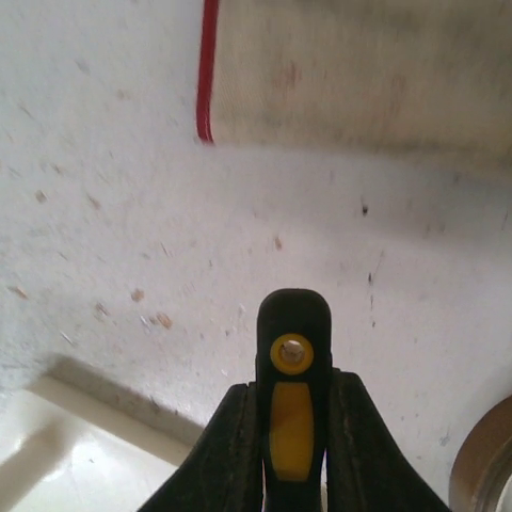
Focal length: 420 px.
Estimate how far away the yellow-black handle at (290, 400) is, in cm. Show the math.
Physical size ≈ 1.3 cm
Endpoints: (258, 400), (326, 400)
Size in the image = 326 - 258 = 68 px
Distance = focal length · physical size / size in the image = 420 · 1.3 / 68 = 8.0 cm
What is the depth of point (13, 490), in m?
0.14
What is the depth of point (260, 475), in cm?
7.6
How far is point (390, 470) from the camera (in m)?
0.06
